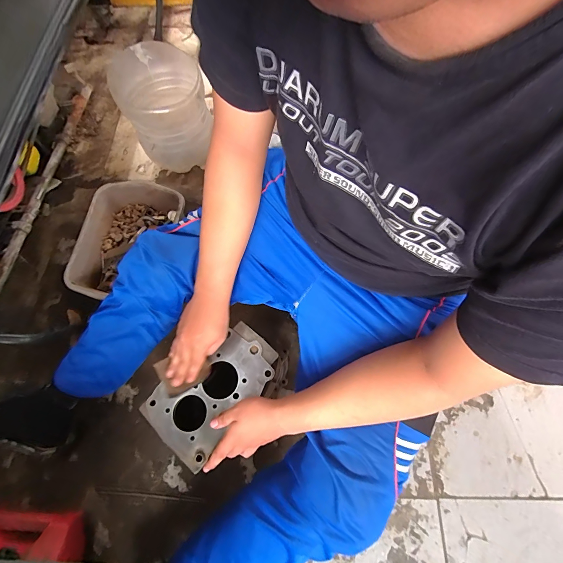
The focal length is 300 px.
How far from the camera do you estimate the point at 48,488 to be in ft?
2.308

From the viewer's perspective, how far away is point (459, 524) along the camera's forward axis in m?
0.654

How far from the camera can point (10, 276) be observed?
799 mm

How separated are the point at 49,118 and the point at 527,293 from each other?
1.289m

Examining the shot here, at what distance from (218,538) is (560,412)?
81.2 centimetres

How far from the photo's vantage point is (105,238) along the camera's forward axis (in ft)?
2.803

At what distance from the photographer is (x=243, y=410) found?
0.492 m

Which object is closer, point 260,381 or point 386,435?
point 386,435

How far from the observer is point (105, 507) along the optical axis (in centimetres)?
69.1

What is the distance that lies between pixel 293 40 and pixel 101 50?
1482 millimetres

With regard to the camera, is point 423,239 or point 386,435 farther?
point 386,435

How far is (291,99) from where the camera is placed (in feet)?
0.965

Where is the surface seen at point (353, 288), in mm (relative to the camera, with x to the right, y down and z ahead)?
(114, 12, 470)

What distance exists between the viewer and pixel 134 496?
696 mm

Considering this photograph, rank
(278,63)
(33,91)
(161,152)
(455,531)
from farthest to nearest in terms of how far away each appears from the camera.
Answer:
(161,152), (33,91), (455,531), (278,63)

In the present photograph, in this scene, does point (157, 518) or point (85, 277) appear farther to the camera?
point (85, 277)

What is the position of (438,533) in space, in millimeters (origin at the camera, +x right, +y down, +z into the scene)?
(345, 555, 651)

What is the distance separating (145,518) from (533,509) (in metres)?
0.873

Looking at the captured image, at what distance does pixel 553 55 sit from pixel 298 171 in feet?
0.805

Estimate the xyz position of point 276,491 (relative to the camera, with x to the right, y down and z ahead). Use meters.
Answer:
(-0.008, 0.364, 0.511)

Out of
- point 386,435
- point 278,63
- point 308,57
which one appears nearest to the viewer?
point 308,57

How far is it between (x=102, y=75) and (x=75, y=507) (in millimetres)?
1462

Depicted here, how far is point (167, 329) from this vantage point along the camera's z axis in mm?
657
